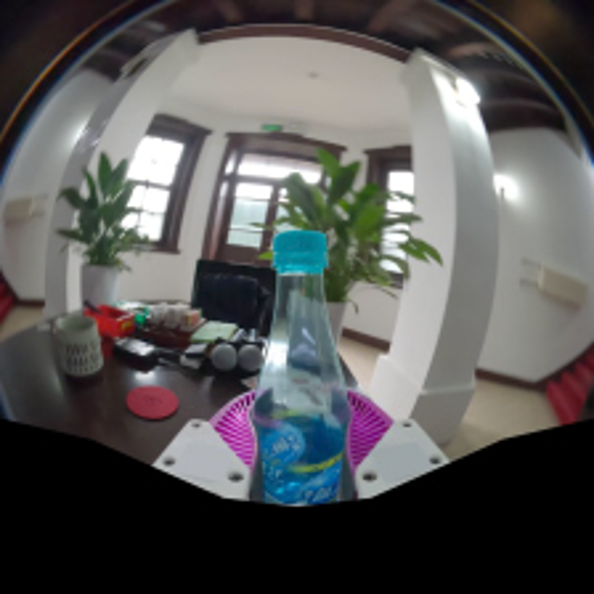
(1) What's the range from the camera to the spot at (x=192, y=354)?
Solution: 16.5 inches
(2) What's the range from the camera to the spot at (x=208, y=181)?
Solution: 119.5 inches
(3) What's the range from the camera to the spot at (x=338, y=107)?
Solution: 90.8 inches
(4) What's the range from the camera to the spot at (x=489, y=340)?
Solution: 83.1 inches
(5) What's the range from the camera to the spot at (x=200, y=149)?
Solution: 110.9 inches
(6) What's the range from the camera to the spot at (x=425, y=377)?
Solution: 37.1 inches
